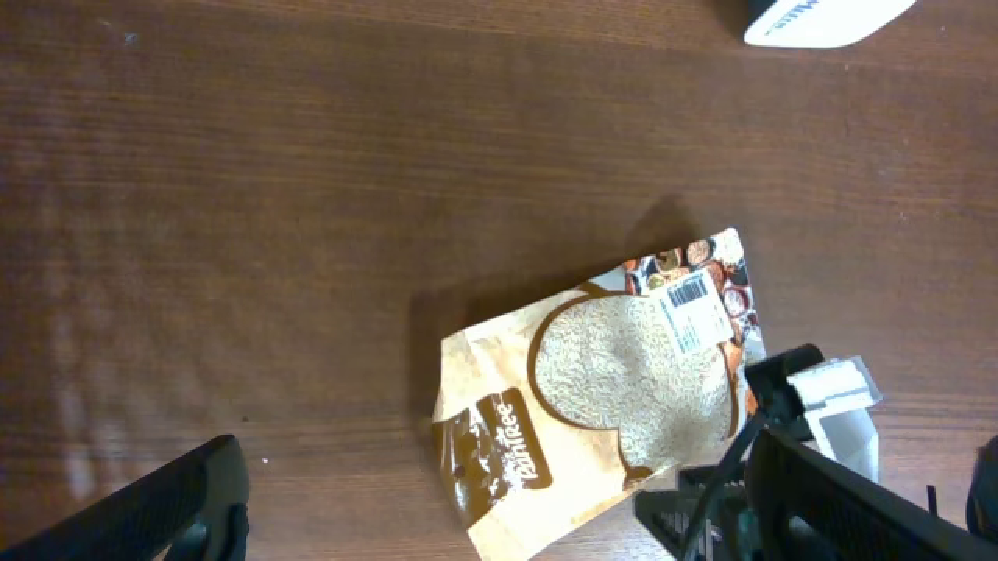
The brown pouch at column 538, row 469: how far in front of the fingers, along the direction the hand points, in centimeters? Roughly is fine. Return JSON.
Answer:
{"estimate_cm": 16}
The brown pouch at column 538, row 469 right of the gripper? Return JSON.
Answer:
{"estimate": true}
